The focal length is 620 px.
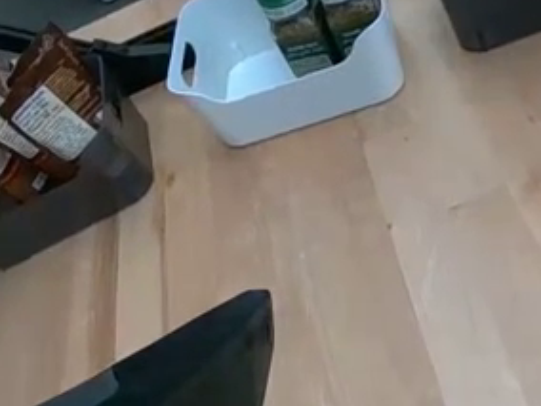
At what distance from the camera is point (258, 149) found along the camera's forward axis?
0.57 m

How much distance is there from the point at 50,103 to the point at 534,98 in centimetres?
40.8

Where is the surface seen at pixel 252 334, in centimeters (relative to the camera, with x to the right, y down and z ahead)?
(-0.2, 2.0, 9.5)

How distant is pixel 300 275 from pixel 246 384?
1.236ft

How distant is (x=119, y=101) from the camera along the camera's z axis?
2.034ft

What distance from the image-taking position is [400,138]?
1.644 ft

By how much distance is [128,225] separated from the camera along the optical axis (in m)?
0.59

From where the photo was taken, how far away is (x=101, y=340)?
0.53 m

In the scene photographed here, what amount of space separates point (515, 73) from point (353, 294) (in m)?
0.23

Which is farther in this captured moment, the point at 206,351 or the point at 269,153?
the point at 269,153

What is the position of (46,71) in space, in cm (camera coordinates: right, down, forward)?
(-18.5, -11.2, 57.0)

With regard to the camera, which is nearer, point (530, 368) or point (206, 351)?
point (206, 351)

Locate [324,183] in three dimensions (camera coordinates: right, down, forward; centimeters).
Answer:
(4.7, -1.6, 51.1)

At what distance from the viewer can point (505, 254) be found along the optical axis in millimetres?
397

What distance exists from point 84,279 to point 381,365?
0.29 metres

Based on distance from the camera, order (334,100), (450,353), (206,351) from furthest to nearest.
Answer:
(334,100) > (450,353) > (206,351)

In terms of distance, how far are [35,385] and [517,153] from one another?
1.377 feet

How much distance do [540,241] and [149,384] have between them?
0.37 m

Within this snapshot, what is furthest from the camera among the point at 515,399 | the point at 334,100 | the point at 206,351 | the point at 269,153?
the point at 269,153

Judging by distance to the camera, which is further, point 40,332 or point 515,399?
point 40,332

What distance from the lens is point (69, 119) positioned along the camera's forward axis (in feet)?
1.91

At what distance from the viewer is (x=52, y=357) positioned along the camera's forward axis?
1.769ft

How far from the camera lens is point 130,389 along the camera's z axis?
72 millimetres
